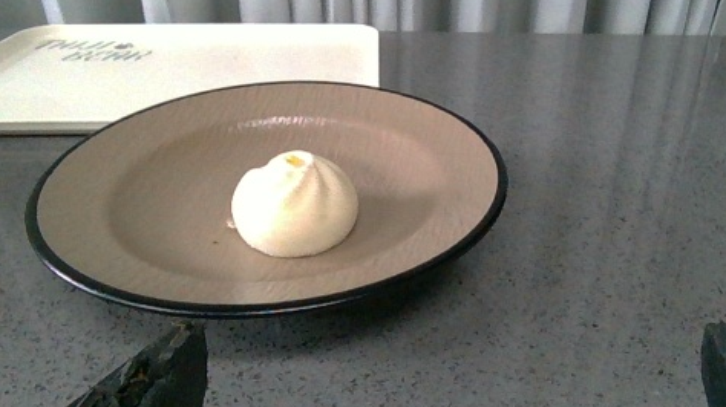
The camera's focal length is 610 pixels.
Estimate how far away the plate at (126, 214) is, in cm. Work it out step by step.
Physical size: about 21.5 cm
Opposite edges: (26, 224), (504, 174)
Size in pixels = sqrt((504 - 26)^2 + (224 - 174)^2) = 481 px
Depth = focal length * physical size / size in pixels = 610 * 21.5 / 481 = 27.3 cm
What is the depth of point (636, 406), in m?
0.23
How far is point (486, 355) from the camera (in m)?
0.26
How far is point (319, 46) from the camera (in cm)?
64.1
